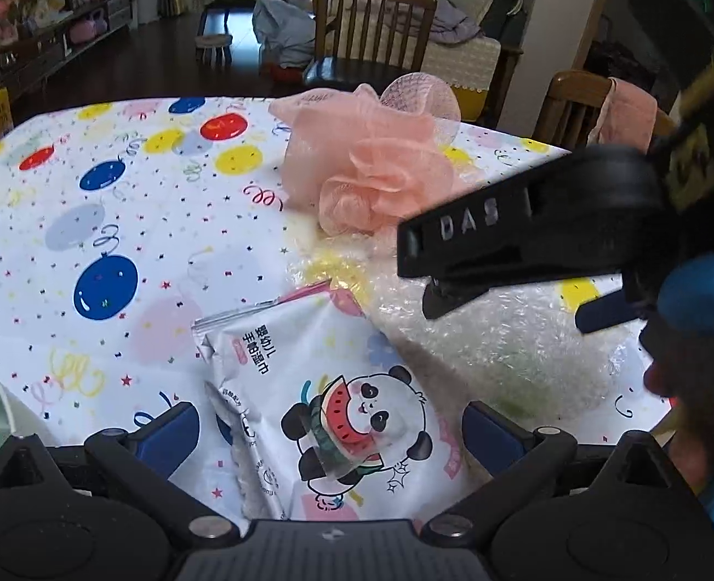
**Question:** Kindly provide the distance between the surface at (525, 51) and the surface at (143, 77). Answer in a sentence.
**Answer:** I'd say 229.5 centimeters.

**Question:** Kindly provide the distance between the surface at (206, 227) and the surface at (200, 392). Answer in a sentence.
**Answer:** I'd say 12.1 centimeters.

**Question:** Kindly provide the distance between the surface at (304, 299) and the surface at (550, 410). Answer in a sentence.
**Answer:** I'd say 15.0 centimeters.

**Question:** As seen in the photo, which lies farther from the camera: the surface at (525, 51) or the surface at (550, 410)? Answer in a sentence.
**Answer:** The surface at (525, 51), it's more distant.

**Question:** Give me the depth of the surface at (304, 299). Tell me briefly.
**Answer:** Depth: 17.8 centimeters.

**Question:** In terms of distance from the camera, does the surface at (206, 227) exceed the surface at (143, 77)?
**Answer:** no

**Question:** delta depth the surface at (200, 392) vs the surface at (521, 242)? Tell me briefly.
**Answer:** 7.9 centimeters more distance.

